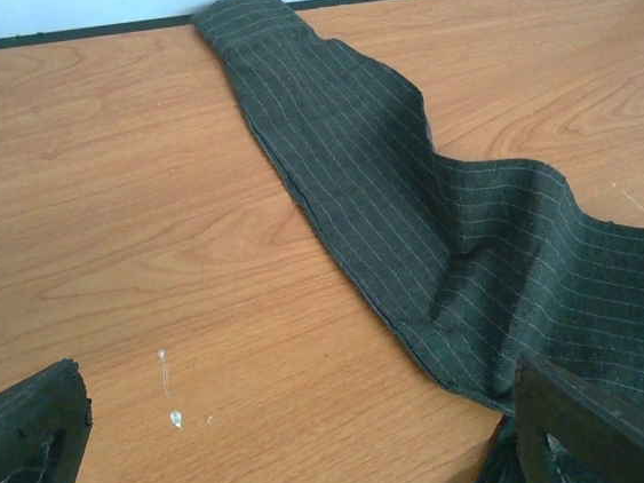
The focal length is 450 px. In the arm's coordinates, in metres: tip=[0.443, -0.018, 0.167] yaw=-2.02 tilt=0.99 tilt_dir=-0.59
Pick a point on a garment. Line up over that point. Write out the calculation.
Garment: pixel (479, 261)
Going straight down, the gripper lands at: (236, 452)
Error right in the image ≈ 0.147 m
Error up in the image ≈ 0.111 m
Image right, in the arm's axes = (cos(yaw), sin(yaw)) = (cos(-2.02), sin(-2.02)) = (-0.434, -0.901)
Image up, in the arm's axes = (-sin(yaw), cos(yaw)) = (0.901, -0.434)
Move = error right * image right + error up * image up = 0.147 * (-0.434, -0.901) + 0.111 * (0.901, -0.434) = (0.036, -0.181) m
New position = tip + move = (0.443, -0.018) + (0.036, -0.181) = (0.479, -0.199) m
Length of the move = sqrt(0.036^2 + (-0.181)^2) = 0.185 m
Lined up already (within 0.02 m)? 0.185 >= 0.02, so no
